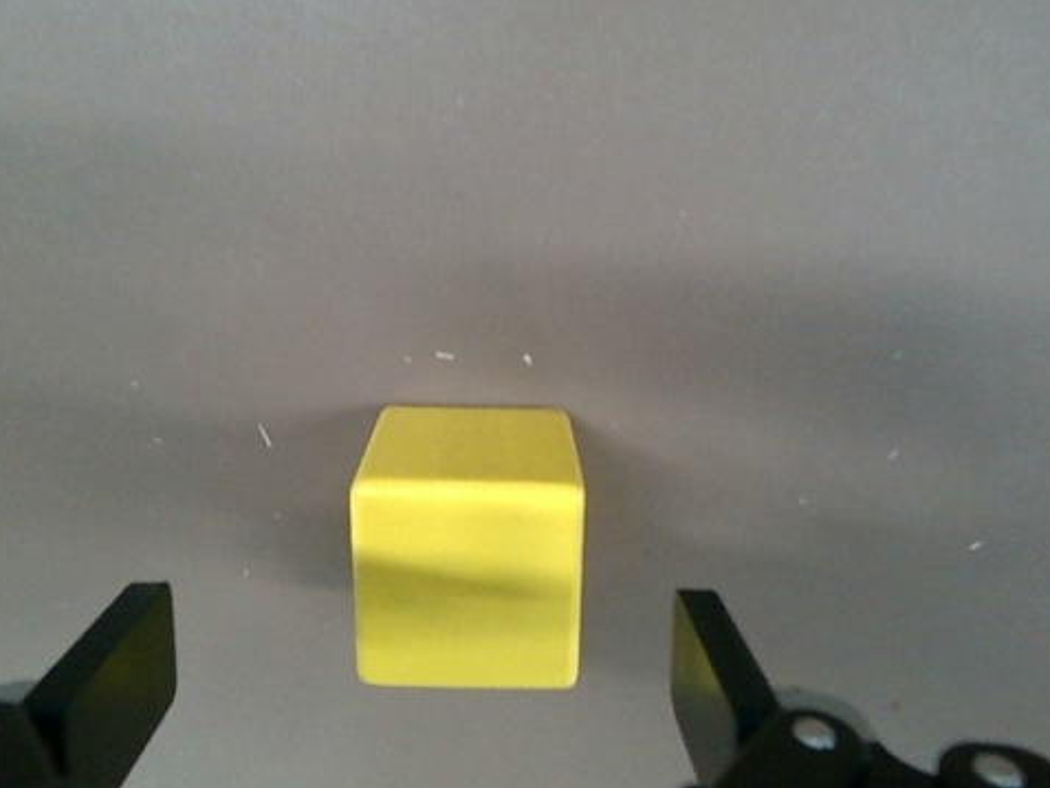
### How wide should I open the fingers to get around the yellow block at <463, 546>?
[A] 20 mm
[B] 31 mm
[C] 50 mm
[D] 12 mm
C

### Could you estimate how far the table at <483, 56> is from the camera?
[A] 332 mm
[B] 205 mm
B

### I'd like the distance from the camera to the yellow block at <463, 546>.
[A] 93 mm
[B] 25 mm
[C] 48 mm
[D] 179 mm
D

